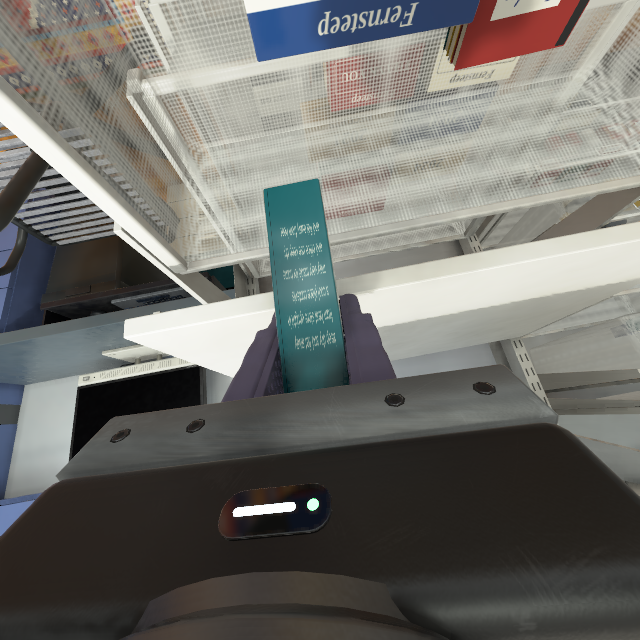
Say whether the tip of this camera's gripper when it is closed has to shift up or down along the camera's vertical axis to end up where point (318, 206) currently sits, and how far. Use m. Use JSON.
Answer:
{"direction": "up", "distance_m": 0.053}

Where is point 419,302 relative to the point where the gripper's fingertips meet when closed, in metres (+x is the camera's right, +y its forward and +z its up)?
(0.107, 0.112, 0.016)

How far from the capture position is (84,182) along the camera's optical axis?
0.191 metres

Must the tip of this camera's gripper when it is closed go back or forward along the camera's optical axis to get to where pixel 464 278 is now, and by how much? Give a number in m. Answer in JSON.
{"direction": "forward", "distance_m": 0.071}

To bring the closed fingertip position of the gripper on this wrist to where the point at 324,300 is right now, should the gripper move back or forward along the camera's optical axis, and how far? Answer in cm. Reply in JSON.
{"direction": "back", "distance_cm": 5.9}

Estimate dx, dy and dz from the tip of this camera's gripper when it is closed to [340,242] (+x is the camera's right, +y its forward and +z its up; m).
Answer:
(0.024, 0.122, 0.083)

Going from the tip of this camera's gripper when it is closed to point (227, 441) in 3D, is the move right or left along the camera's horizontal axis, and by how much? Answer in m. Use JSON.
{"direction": "left", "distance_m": 0.020}

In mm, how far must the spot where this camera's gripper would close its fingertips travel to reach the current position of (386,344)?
303

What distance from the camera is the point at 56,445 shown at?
1.293m

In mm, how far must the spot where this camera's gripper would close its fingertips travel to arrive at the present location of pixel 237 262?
165

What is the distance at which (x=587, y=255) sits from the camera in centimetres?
25.6

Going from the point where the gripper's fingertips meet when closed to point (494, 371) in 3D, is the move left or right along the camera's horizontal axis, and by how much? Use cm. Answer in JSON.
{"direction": "right", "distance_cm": 4.5}

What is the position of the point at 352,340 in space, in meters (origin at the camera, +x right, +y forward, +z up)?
(0.014, 0.121, -0.009)

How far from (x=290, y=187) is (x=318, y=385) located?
9.9 centimetres

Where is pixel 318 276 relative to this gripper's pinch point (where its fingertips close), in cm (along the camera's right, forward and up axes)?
(0.0, -5.6, 1.8)

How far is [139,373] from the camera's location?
117.7 centimetres

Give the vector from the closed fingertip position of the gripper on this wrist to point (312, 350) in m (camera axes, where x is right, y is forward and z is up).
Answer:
(-0.002, -0.063, -0.016)

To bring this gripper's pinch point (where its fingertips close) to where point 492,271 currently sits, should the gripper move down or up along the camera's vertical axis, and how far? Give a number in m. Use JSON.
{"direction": "up", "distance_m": 0.041}

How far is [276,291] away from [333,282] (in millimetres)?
27

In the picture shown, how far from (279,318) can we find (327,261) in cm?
3.5
